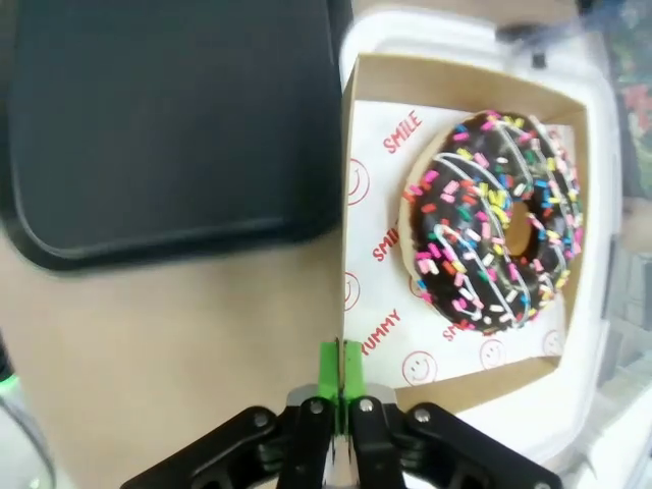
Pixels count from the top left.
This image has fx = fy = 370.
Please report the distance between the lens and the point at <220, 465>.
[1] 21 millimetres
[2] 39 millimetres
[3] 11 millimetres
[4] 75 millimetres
4
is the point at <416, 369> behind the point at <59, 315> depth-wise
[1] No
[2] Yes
1
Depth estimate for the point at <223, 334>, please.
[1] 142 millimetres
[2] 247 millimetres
2
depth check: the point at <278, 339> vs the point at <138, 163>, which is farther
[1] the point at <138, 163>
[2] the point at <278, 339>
2
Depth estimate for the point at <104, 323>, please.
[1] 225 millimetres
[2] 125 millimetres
1
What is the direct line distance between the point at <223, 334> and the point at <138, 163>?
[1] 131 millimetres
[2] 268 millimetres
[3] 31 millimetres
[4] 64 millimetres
1
